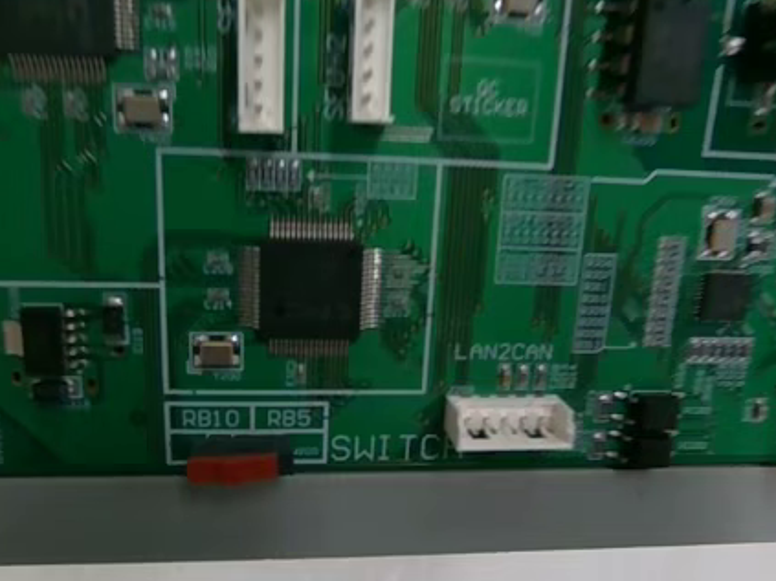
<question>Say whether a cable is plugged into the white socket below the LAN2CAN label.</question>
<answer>No, it's empty.</answer>
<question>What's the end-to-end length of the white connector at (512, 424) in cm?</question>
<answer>about 1.4 cm</answer>
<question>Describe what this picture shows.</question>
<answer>A close-up of a green circuit board with black chips, white connectors, printed white labels and a small red part near its lower edge, above a grey strip.</answer>
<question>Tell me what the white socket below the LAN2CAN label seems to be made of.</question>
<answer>It seems to be made of plastic.</answer>
